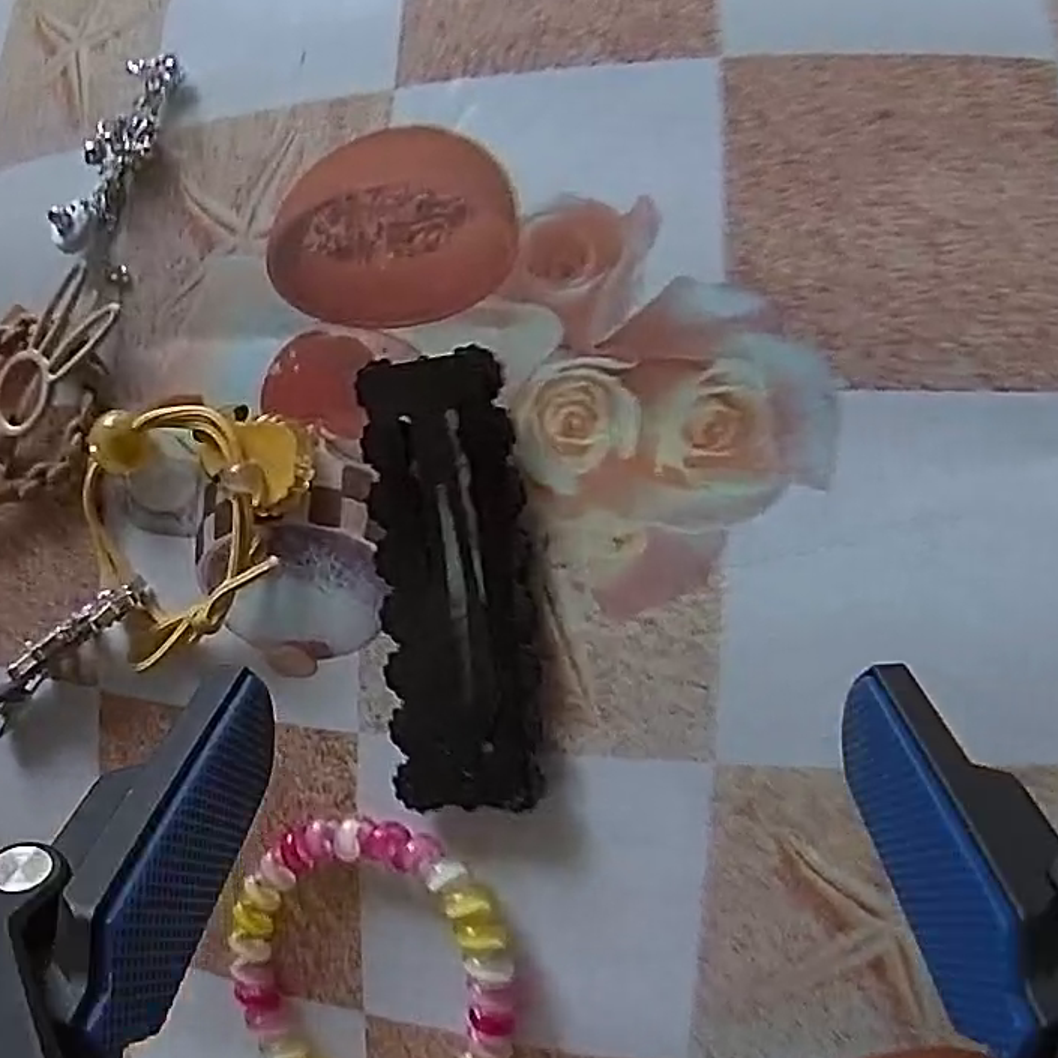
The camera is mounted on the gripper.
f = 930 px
Roughly how long would you say the black scalloped hair clip seen at (x=449, y=525) is, in centimeters? Say it as you would aloud. eight centimetres
Please work out how wide the black scalloped hair clip seen at (x=449, y=525) is. Use centimeters. Say it as you would aloud. three centimetres
I want to know how far the black scalloped hair clip seen at (x=449, y=525) is from the camera. Use centimeters. Say it as you would aloud. sixteen centimetres
